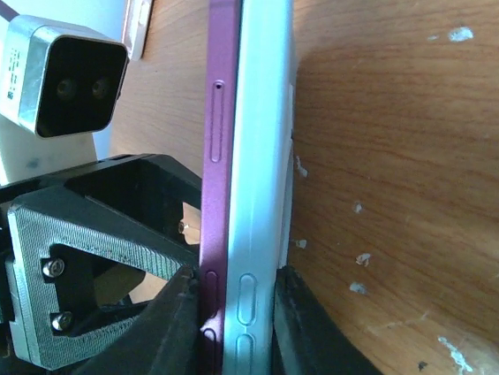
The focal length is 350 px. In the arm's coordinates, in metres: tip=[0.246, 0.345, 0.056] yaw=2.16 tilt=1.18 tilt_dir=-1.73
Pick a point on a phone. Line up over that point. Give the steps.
Phone: pixel (220, 128)
Where the gripper would land: (358, 268)
Offset right in the picture: about 0.018 m, ignoring height (the point only appears left of the landing spot because of the viewpoint)
Offset up in the picture: about 0.037 m
Picture right, in the arm's axes = (cos(yaw), sin(yaw)) = (cos(2.16), sin(2.16)) = (-0.556, 0.831)
Picture up, in the arm's axes = (-sin(yaw), cos(yaw)) = (-0.831, -0.556)
Move = offset right * picture right + offset up * picture up = 0.018 * (-0.556, 0.831) + 0.037 * (-0.831, -0.556) = (-0.041, -0.006) m
Goal = tip + move = (0.246, 0.345) + (-0.041, -0.006) = (0.205, 0.339) m
Length of the move = sqrt((-0.041)^2 + (-0.006)^2) = 0.041 m
Lined up before the move (within 0.02 m)? 0.041 >= 0.02, so no
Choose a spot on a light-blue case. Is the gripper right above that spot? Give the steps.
Light-blue case: pixel (264, 128)
Where the gripper would land: (358, 268)
Offset right in the picture: about 0.025 m, ignoring height (the point only appears left of the landing spot because of the viewpoint)
Offset up in the picture: about 0.036 m
Picture right, in the arm's axes = (cos(yaw), sin(yaw)) = (cos(2.16), sin(2.16)) = (-0.556, 0.831)
Picture up, in the arm's axes = (-sin(yaw), cos(yaw)) = (-0.831, -0.556)
Move = offset right * picture right + offset up * picture up = 0.025 * (-0.556, 0.831) + 0.036 * (-0.831, -0.556) = (-0.044, 0.001) m
Goal = tip + move = (0.246, 0.345) + (-0.044, 0.001) = (0.202, 0.346) m
Length of the move = sqrt((-0.044)^2 + 0.001^2) = 0.044 m
Lined up (within 0.02 m)? 0.044 >= 0.02, so no
